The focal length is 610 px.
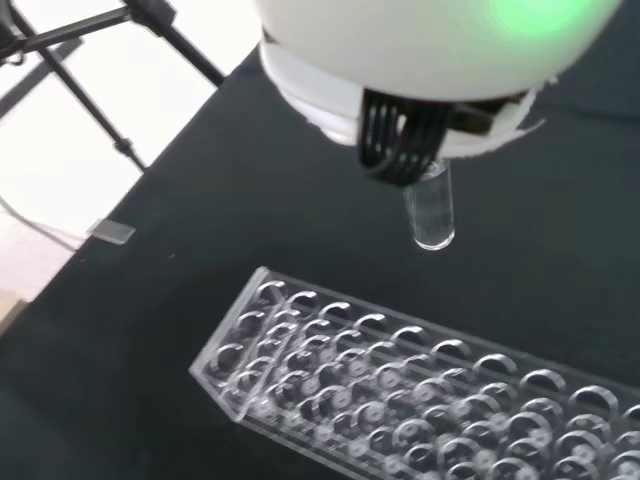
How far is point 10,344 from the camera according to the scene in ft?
1.651

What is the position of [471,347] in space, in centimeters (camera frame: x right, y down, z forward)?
(9.8, 7.1, 40.5)

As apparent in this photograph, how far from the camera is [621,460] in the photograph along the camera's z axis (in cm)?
33.6

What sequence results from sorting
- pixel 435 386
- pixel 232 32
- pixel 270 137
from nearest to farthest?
pixel 435 386
pixel 270 137
pixel 232 32

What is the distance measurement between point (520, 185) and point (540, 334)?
0.136m

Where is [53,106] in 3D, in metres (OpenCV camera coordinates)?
(-0.857, -0.429, 1.962)

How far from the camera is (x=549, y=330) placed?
402mm

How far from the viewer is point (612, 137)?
496 mm

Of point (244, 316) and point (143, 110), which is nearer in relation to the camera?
point (244, 316)

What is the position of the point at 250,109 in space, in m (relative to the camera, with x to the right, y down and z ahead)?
(-0.075, -0.137, 0.637)

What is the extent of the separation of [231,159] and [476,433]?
349mm

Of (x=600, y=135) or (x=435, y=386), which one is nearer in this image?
(x=435, y=386)

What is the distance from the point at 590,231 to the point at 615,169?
0.066m

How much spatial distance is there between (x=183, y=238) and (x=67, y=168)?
135.8 cm

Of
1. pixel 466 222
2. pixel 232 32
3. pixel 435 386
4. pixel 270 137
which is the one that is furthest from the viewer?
pixel 232 32

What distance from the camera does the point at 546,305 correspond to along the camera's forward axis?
414 mm

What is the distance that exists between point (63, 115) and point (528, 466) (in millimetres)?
1891

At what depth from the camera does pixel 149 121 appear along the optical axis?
1.730 m

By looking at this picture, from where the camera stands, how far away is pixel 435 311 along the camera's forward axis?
0.430 meters

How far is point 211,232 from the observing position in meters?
0.534

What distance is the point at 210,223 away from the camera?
1.776ft

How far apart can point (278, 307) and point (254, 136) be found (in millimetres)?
218
